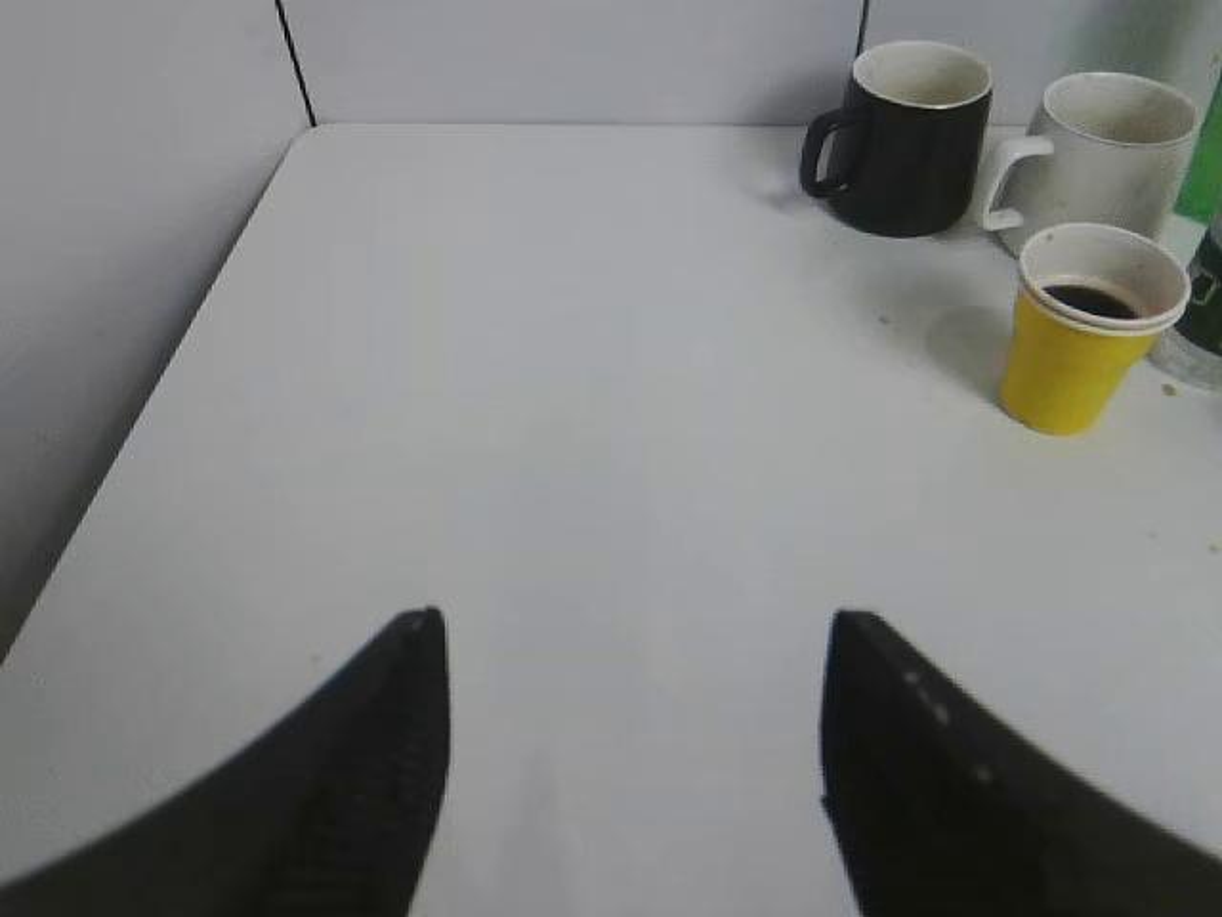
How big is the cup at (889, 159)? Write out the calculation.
Real size ≈ 12.1 cm
Edges: (874, 231), (914, 40)
Size in pixels = √((914 − 874)² + (231 − 40)²) = 195 px
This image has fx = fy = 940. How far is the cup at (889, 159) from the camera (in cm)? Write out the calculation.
Depth = focal length × real size / size in pixels = 940 × 12.1 / 195 = 58.3 cm
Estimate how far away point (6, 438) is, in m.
0.499
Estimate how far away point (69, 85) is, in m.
0.495
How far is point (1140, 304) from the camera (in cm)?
44.6
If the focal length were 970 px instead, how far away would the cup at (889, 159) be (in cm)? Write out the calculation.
Depth = focal length × real size / size in pixels = 970 × 12.1 / 195 = 60.2 cm
